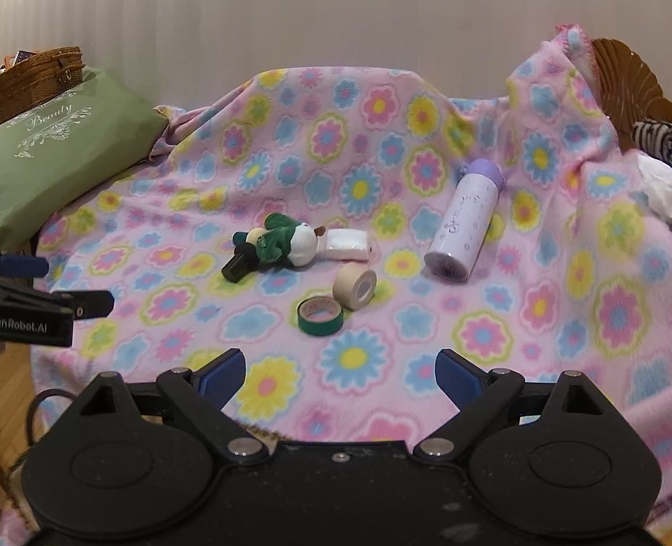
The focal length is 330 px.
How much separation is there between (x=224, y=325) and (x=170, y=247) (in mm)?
223

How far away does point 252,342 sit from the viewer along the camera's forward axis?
1.019 ft

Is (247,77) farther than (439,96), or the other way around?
(247,77)

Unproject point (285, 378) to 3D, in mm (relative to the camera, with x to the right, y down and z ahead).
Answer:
(-45, 93, 278)

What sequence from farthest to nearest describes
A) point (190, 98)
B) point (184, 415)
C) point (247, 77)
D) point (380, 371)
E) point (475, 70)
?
1. point (190, 98)
2. point (247, 77)
3. point (475, 70)
4. point (380, 371)
5. point (184, 415)

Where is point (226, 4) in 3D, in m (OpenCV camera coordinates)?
(-0.222, -0.535, 0.462)

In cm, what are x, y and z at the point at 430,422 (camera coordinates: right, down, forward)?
(7.7, 12.3, 24.2)

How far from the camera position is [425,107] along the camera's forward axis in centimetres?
44.1

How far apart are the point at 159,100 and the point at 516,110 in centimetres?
72.5

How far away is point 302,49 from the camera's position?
1.594 feet

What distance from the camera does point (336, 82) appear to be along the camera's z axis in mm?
468

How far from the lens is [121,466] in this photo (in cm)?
4.3

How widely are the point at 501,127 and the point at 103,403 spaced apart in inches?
22.12

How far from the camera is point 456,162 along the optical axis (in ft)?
1.530

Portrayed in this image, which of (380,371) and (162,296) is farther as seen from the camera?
(162,296)

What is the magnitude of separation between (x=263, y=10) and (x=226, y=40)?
0.324ft

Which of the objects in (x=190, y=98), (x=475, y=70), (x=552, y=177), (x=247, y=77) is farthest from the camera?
(x=190, y=98)

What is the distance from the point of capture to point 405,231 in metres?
0.476

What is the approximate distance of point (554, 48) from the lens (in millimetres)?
312

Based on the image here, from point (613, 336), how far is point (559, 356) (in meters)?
0.072

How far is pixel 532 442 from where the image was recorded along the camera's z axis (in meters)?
0.051

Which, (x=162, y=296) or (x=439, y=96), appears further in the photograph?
(x=439, y=96)

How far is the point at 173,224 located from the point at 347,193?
0.987ft
